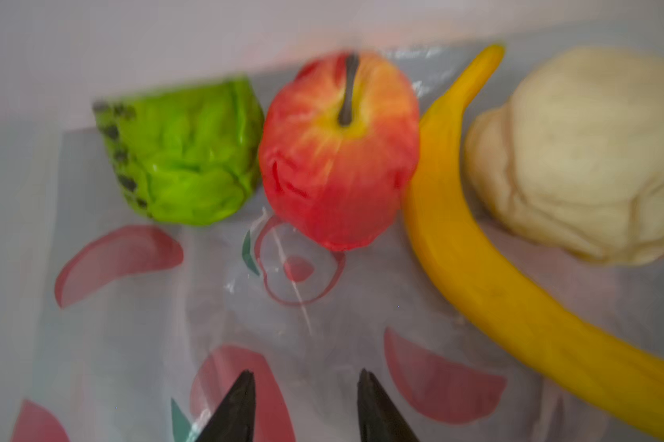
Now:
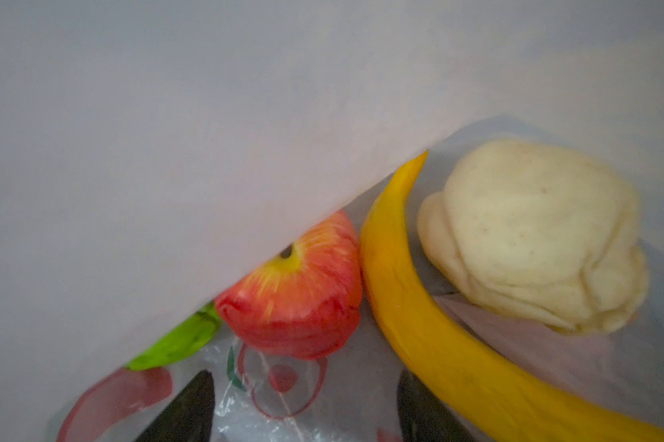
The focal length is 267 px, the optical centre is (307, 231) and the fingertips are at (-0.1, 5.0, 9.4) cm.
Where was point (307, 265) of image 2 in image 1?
[373, 131]
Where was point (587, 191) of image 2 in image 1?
out of view
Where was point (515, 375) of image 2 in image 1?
[538, 291]
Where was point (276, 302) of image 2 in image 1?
[335, 162]
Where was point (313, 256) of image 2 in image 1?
[382, 124]
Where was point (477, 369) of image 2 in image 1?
[507, 284]
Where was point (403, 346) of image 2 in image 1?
[434, 256]
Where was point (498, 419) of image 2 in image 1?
[516, 328]
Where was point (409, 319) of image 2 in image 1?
[446, 228]
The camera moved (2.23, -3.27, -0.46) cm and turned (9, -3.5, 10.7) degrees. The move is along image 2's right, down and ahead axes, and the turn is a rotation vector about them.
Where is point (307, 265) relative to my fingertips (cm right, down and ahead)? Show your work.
Same point in image 1: (373, 131)
Lens distortion: small
Corrected for the turn = (373, 131) rotated by (-9, 3.5, -10.7) degrees = (372, 164)
Parallax in y = 164 − 265 = -101 px
Pixels from centre = 164 − 231 = -67 px
Depth = (focal length × move down − pixels from centre × move ahead) / parallax = (267 × (-3.27) − (-67) × (-0.46)) / (-101) = (-873.09 − 30.82) / (-101) = -903.91 / (-101) = 8.9 cm
Right of the camera = (x − centre x) × depth / focal length = (307 − 307) × 8.9 / 267 = 0.0 cm
Down from the camera = (y − centre y) × depth / focal length = (265 − 231) × 8.9 / 267 = 1.1 cm
Offset = (right, down, depth) − fingertips = (0.0, 1.1, 8.9) − (-0.1, 5.0, 9.4) = (0.1, -3.9, -0.5) cm
Is that point where the fingertips would close? no
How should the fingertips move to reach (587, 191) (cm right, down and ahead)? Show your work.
Same point in image 1: out of view, so can't triangulate
Depth by eye ≈ 9.0 cm
Right of the camera = (x − centre x) × depth / focal length = (587 − 307) × 9.0 / 267 = 9.4 cm
Down from the camera = (y − centre y) × depth / focal length = (191 − 231) × 9.0 / 267 = -1.3 cm
Offset = (right, down, depth) − fingertips = (9.4, -1.3, 9.0) − (-0.1, 5.0, 9.4) = (9.5, -6.3, -0.4) cm
Is that point where the fingertips would close? no
